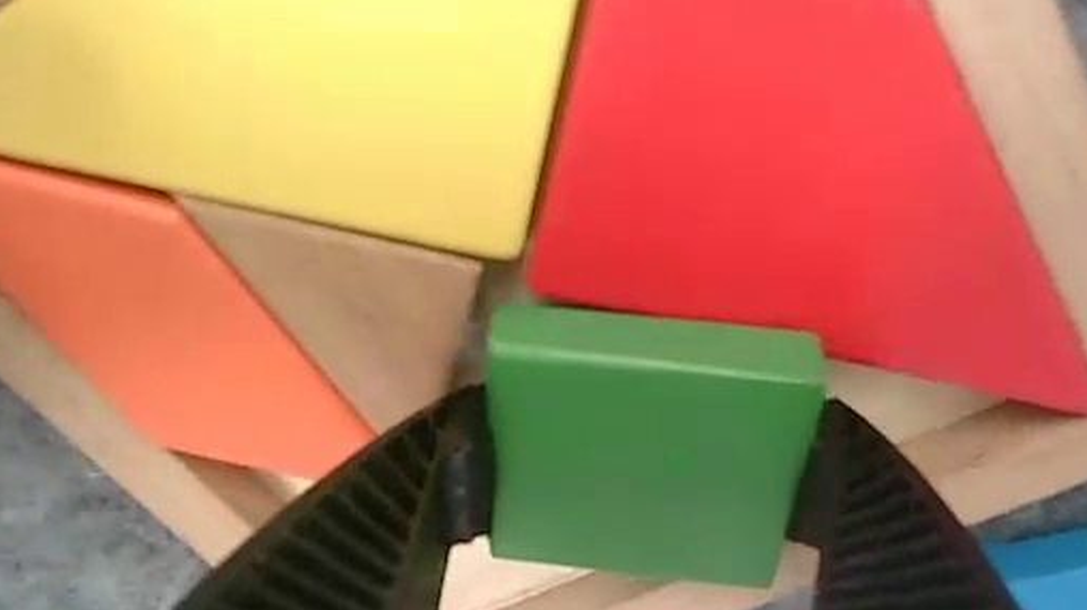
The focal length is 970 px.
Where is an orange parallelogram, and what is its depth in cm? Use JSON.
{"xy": [93, 296], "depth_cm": 11.7}
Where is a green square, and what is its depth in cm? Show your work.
Location: (651, 444)
Edge pixels: (490, 430), (805, 463)
Apparent size = sqrt((805 - 490)^2 + (463 - 430)^2) = 317 px
Actual size ≈ 3.5 cm
Depth = focal length * actual size / apparent size = 970 * 3.5 / 317 = 10.7 cm
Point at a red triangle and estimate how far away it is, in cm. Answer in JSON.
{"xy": [775, 123], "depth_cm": 9.9}
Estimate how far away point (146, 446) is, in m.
0.13
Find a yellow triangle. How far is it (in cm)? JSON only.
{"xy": [328, 16], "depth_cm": 9.8}
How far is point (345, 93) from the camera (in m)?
0.10
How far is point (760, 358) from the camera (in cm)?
10.4
